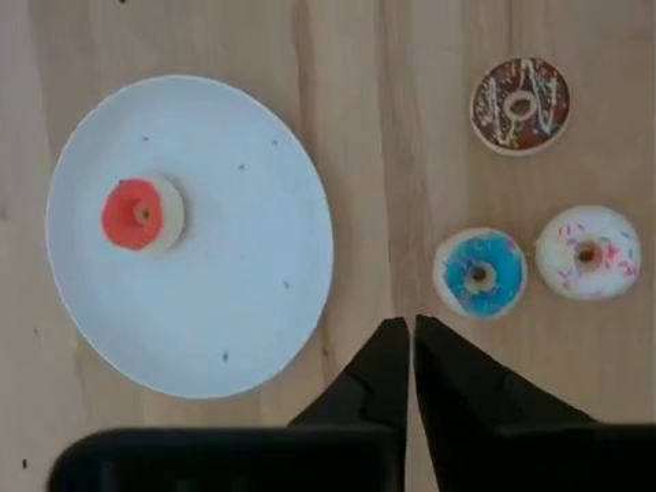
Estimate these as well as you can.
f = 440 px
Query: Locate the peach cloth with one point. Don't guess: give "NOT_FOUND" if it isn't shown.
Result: NOT_FOUND
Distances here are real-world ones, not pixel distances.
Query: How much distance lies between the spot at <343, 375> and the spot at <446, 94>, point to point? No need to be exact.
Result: About 8 inches.
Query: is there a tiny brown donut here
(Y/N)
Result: Y
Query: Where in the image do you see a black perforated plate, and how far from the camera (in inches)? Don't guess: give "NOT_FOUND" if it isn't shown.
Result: NOT_FOUND
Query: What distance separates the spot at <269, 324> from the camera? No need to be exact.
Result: 11 inches or so.
